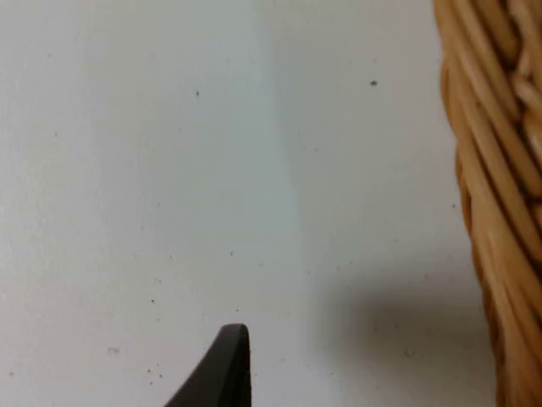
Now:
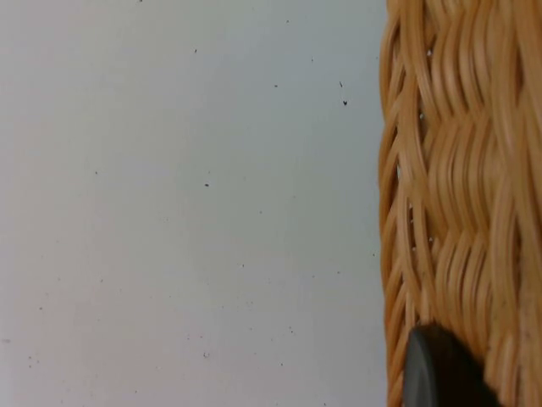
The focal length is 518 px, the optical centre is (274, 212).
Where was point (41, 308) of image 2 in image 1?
[155, 297]
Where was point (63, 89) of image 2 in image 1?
out of view
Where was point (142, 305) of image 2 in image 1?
[302, 282]
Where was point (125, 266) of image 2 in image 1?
[268, 224]
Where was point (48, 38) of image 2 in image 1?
out of view
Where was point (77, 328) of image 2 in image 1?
[210, 323]
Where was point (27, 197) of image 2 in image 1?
[109, 133]
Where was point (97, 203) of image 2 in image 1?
[212, 129]
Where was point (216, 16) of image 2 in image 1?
out of view
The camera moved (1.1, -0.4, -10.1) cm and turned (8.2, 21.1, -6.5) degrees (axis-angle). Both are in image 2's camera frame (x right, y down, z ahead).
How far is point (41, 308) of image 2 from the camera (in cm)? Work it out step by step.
Same point in image 1: (155, 297)
Lens distortion: small
With the camera's turn undone = (155, 297) rotated by (-8.2, -21.1, 6.5) degrees = (-102, 370)
Parallax in x = -102 - 41 = -143 px
Pixels from centre = -102 - 274 = -376 px
Depth = (focal length × move right - pixels from centre × move ahead) / parallax = (518 × 1.1 - (-376) × (-10.1)) / (-143) = (569.8 - 3797.6) / (-143) = -3227.8 / (-143) = 22.6 cm
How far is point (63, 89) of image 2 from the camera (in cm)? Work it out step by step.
Same point in image 1: out of view, so can't triangulate
Depth ≈ 22.9 cm
